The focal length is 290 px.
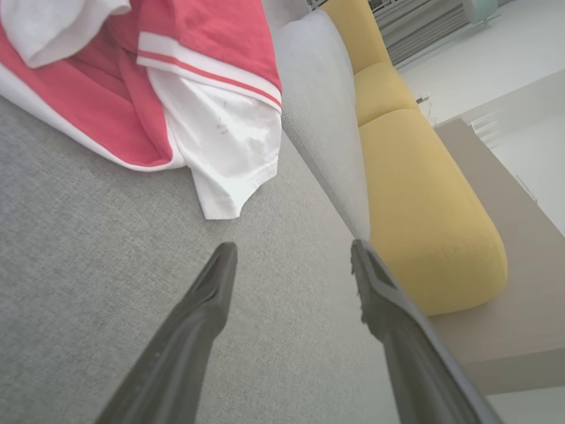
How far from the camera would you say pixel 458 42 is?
2864 millimetres

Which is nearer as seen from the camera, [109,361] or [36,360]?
[36,360]

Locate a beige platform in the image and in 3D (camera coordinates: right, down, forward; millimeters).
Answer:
[539,283], at (809, 224, 840)

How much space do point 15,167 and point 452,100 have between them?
2.440 metres

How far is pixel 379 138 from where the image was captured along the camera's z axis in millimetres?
1458

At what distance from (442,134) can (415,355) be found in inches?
81.21

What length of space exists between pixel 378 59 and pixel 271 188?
2.812 meters

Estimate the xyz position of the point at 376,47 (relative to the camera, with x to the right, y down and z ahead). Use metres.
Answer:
(0.849, -1.474, 2.574)

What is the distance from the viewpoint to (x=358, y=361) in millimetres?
351

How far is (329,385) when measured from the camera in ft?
0.926

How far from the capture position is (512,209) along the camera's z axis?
109.8cm

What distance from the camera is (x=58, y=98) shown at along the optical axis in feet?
0.498

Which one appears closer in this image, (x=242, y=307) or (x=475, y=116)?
(x=242, y=307)

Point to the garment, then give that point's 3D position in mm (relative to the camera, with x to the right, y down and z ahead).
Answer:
(150, 88), at (-79, -75, 178)

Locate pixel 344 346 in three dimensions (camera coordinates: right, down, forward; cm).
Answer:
(7.4, 16.0, 33.2)

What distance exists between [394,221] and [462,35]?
3.173 meters

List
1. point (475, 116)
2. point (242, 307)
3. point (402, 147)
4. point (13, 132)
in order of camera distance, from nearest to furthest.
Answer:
1. point (13, 132)
2. point (242, 307)
3. point (402, 147)
4. point (475, 116)

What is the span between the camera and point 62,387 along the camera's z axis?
0.123 meters

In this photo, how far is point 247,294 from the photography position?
0.228 m
